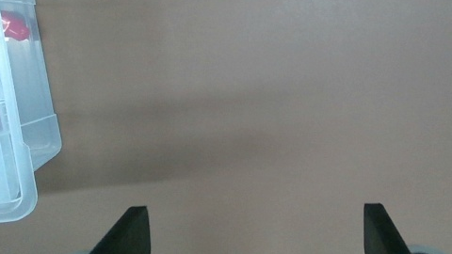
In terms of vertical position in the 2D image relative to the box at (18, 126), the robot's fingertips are further down.
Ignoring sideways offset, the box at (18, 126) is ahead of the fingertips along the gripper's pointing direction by 11.7 inches.
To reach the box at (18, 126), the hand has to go left.
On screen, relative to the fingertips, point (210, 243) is lower.
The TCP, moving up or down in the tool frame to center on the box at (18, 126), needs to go 1.4 inches down.
